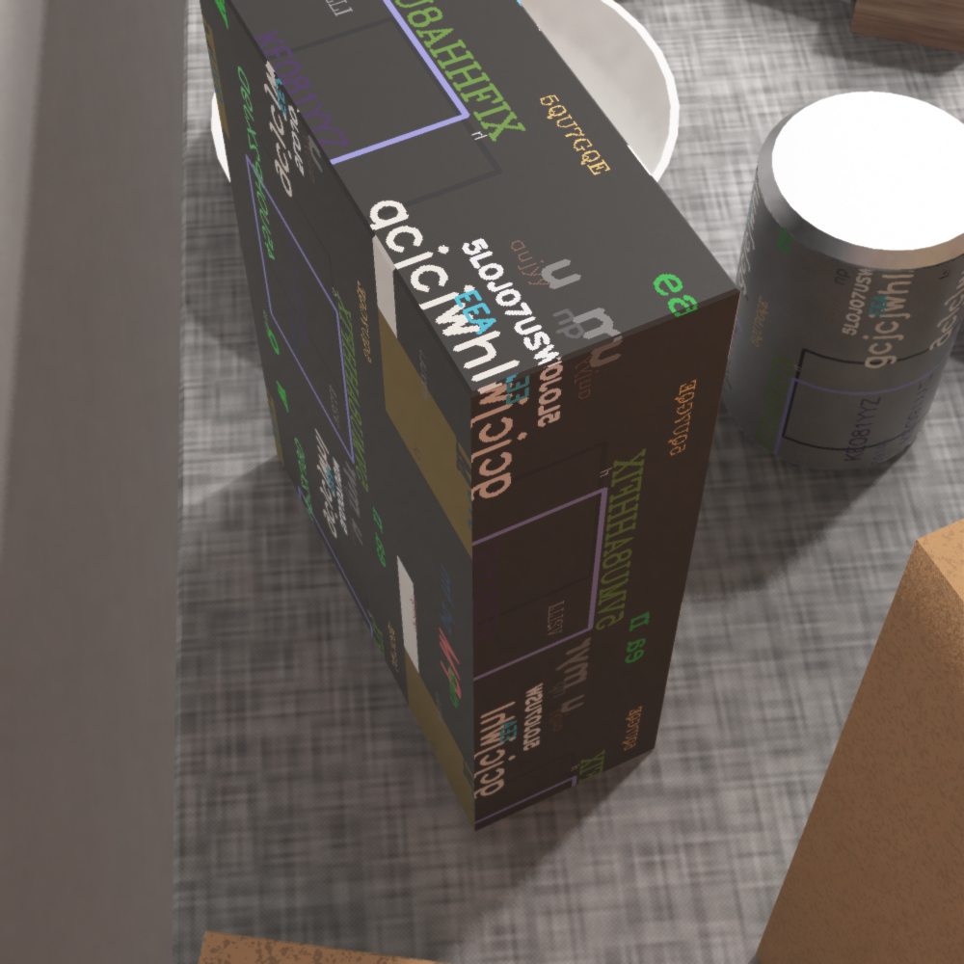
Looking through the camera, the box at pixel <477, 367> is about 336 mm away.
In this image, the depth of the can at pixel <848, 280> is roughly 502 mm.
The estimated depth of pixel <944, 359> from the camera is 552 mm.
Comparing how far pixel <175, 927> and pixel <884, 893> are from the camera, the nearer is pixel <884, 893>.
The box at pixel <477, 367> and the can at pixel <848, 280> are 202 mm apart.
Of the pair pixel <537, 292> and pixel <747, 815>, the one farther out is pixel <747, 815>.
